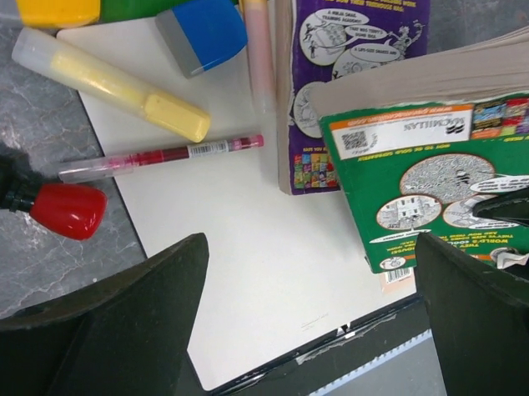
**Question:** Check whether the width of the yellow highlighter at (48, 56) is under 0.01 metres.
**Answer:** no

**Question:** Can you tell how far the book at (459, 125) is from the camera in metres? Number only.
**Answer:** 0.176

